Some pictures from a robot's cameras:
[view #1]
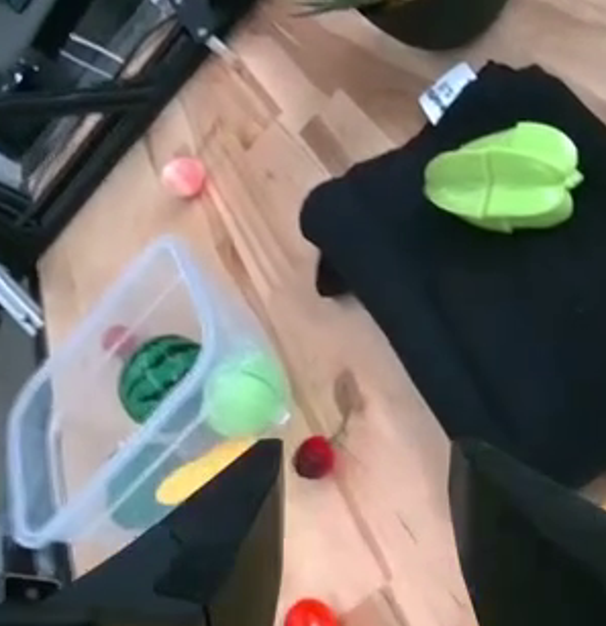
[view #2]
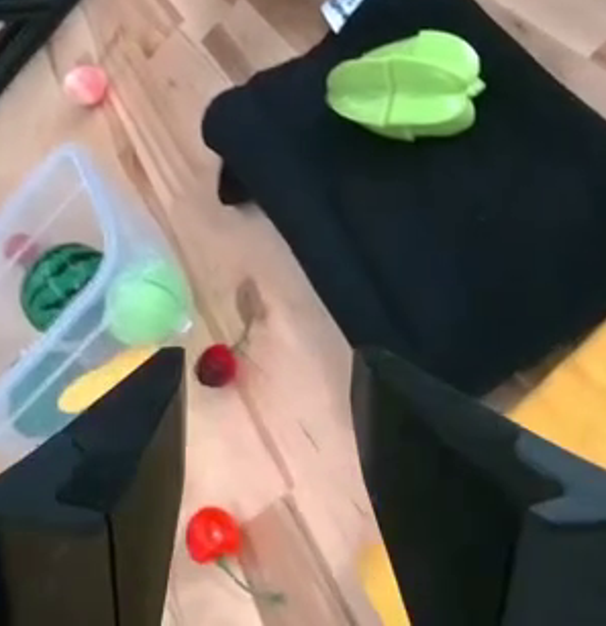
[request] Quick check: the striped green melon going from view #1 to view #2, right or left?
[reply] left
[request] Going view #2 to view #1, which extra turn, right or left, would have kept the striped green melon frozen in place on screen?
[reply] right
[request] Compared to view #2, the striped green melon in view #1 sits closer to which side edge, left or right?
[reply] right
